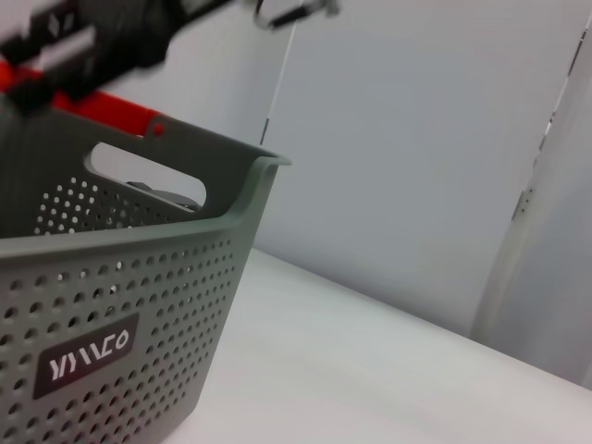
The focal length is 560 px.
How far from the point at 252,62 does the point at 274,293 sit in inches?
13.07

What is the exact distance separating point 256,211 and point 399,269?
0.525 meters

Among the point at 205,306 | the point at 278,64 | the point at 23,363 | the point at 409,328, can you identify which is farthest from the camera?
the point at 278,64

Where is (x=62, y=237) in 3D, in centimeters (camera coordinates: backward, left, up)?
(-19.8, 7.9, -0.4)

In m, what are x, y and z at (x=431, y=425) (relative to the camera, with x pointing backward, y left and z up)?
(-0.494, -0.123, -0.174)

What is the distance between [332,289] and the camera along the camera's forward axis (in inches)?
31.55

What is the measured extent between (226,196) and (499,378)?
431mm

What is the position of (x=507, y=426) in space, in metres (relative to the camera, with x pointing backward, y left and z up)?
(-0.540, -0.206, -0.191)

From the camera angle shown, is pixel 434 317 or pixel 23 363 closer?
pixel 23 363

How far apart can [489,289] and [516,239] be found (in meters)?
0.082

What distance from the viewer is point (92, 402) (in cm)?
25.2

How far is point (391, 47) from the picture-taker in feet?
2.661

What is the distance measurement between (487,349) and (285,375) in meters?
0.367

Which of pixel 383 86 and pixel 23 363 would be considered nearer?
pixel 23 363

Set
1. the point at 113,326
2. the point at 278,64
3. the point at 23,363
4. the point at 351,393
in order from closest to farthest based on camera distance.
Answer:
the point at 23,363
the point at 113,326
the point at 351,393
the point at 278,64

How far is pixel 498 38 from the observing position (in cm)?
77.1

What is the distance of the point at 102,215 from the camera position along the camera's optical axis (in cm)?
44.9

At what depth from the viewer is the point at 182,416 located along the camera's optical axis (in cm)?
36.7

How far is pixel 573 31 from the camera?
0.747 metres

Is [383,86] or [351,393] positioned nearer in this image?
[351,393]

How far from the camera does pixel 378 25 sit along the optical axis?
813 mm

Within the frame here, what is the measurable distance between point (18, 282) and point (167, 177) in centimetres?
54.6

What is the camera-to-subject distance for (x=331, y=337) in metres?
0.621
